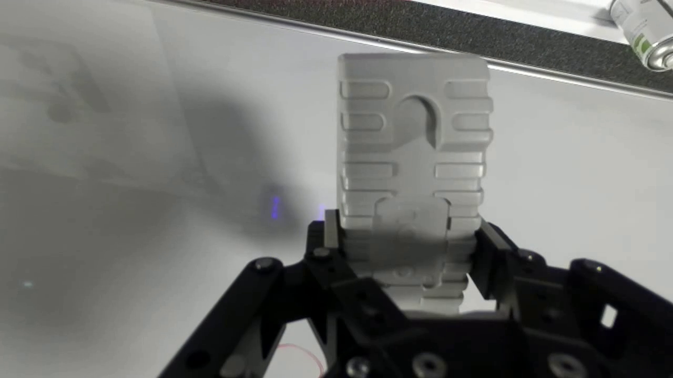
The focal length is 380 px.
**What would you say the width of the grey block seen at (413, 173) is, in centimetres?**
5.3 centimetres

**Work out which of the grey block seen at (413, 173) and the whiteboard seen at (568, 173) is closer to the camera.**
The grey block

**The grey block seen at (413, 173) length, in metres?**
0.095 metres

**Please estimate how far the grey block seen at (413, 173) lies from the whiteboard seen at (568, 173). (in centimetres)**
52.1 centimetres

